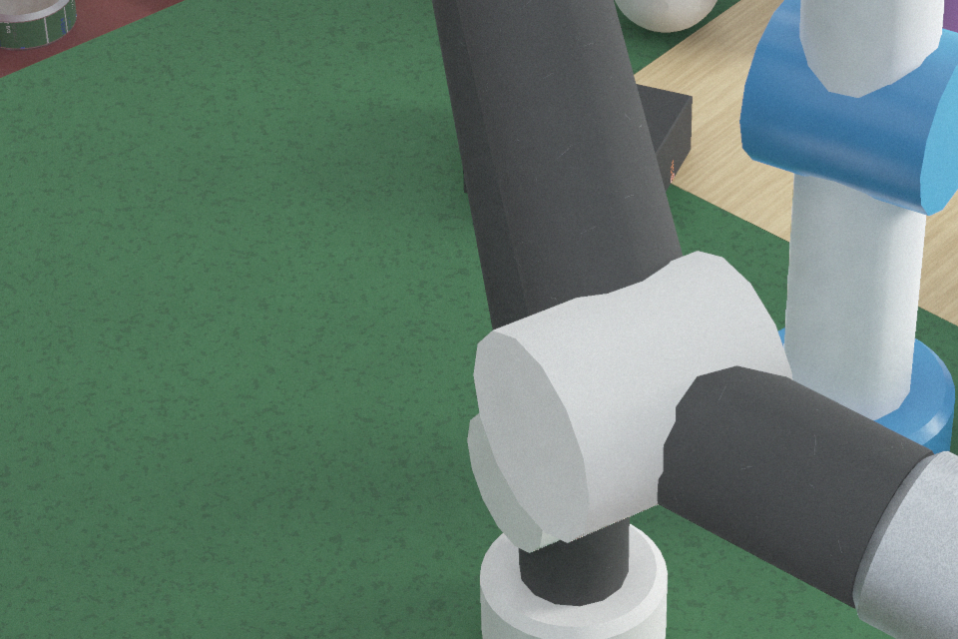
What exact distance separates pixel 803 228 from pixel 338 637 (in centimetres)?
23.2

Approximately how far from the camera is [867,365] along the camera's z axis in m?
1.147

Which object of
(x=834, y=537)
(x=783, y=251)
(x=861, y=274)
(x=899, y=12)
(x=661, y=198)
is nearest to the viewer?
(x=834, y=537)

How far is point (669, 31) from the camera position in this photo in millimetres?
1421

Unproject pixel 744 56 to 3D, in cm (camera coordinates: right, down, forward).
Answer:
(12.6, -12.4, 141.7)

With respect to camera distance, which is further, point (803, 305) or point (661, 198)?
point (803, 305)

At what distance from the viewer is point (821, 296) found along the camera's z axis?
1.130 m

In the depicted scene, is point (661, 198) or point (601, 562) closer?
point (661, 198)

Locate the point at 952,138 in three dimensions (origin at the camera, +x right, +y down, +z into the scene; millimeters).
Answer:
(171, -65, 1082)

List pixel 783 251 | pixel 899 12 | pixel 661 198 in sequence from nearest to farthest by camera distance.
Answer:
1. pixel 661 198
2. pixel 899 12
3. pixel 783 251

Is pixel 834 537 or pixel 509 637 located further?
pixel 509 637

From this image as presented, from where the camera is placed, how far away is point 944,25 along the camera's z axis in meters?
1.393

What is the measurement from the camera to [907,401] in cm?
117.3

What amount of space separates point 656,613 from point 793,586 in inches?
2.92

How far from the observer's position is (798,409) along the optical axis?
686 mm

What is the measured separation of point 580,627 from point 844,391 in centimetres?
15.1

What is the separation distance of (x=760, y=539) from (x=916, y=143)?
15.71 inches

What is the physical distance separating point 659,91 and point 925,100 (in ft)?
0.981

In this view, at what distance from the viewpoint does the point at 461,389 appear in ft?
4.061

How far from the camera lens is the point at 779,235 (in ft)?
4.305

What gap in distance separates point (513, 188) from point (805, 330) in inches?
16.75

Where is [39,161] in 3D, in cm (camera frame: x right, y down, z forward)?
(-20.0, -7.2, 136.5)

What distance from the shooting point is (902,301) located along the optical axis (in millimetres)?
1134
